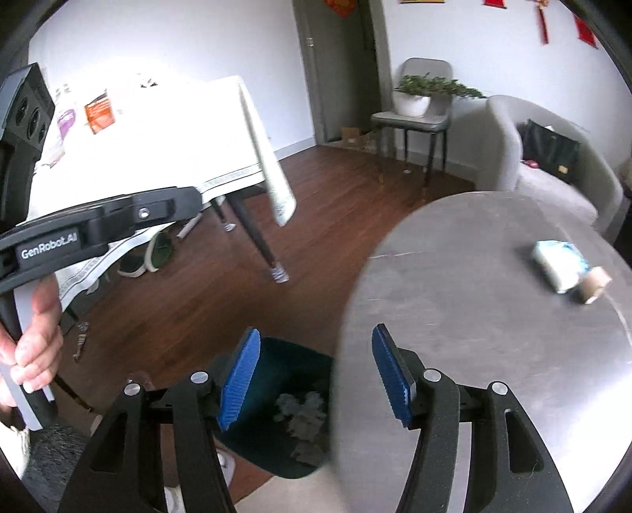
Question: Find the depth of the spot at (258,263).
A. 102.8 cm B. 49.7 cm
Answer: A.

Question: What's the camera's distance to the spot at (449,201)?
A. 56.0 cm B. 261.7 cm C. 121.0 cm D. 25.9 cm
Answer: D.

Question: closer to camera: the spot at (507,229) or the spot at (287,75)?
A. the spot at (507,229) B. the spot at (287,75)
Answer: A.

Question: The spot at (229,250) and the spot at (222,105): which is further from the camera?
A. the spot at (222,105) B. the spot at (229,250)
Answer: B.

Question: What's the spatial distance between the spot at (507,229) and the spot at (242,138)?
A. 54.9 cm B. 103.4 cm
Answer: A.

Question: What is the depth value of the spot at (242,138)?
A. 136.9 cm B. 49.7 cm C. 227.2 cm D. 82.5 cm
Answer: B.

Question: what's the real distance the spot at (449,201) to the spot at (222,105)
A. 35.1 cm B. 50.2 cm
Answer: B.

